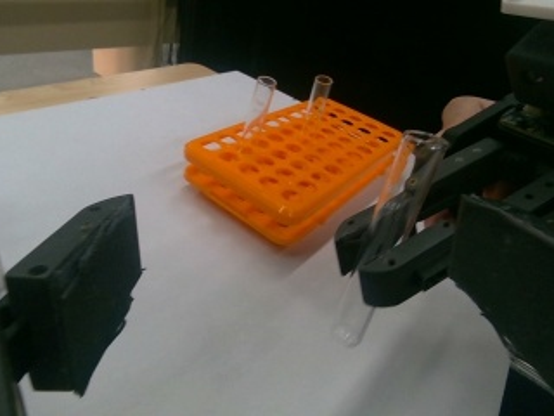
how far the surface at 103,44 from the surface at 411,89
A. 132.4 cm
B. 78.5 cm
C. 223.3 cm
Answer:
A
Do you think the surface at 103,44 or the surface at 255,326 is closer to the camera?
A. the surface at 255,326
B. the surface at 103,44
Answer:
A
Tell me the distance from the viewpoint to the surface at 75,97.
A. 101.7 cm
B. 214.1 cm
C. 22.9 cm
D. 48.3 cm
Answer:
D
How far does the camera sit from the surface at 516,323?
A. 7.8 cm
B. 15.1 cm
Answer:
A
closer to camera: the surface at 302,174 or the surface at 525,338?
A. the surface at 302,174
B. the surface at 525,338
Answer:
B
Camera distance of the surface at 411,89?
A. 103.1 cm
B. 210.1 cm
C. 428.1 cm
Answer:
A
